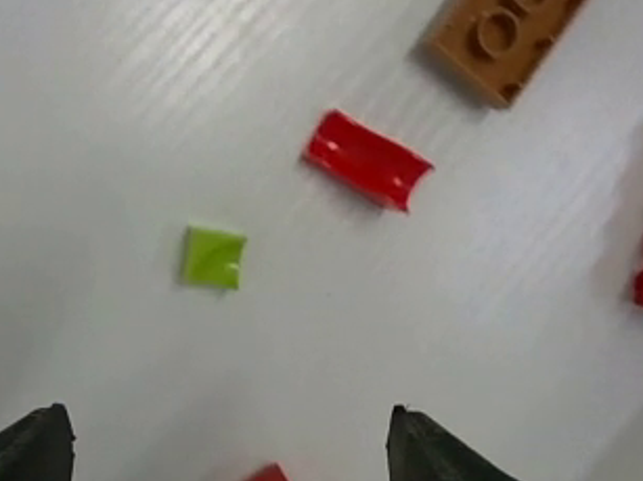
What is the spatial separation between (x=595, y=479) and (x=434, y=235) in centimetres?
10.8

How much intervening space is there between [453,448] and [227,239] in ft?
0.417

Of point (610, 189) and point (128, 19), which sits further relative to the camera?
point (610, 189)

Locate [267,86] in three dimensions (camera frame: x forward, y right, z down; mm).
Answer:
(242, -16, -44)

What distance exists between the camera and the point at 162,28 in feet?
0.764

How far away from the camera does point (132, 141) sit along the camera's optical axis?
0.234 m

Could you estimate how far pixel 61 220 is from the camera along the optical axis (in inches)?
9.09

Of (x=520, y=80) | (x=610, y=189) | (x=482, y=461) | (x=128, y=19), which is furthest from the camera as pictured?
(x=610, y=189)

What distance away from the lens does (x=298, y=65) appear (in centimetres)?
24.4

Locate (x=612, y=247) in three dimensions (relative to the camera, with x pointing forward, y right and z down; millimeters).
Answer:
(277, 95, 3)

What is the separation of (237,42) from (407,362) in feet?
0.364

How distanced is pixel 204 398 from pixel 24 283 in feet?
0.208

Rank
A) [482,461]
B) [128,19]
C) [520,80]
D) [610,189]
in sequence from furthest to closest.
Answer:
1. [610,189]
2. [520,80]
3. [128,19]
4. [482,461]

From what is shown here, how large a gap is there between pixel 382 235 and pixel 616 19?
99mm

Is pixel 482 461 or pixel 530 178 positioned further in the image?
pixel 530 178

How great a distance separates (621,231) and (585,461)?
0.080 m

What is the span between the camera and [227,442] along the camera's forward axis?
0.250m

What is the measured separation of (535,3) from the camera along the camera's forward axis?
254mm

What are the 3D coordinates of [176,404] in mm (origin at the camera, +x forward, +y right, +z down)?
(245, -44, 50)

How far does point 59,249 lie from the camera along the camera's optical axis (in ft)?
0.759

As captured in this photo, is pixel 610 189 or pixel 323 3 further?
pixel 610 189

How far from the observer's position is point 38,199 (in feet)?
0.750

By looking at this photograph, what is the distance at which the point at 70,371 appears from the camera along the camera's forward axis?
9.28 inches
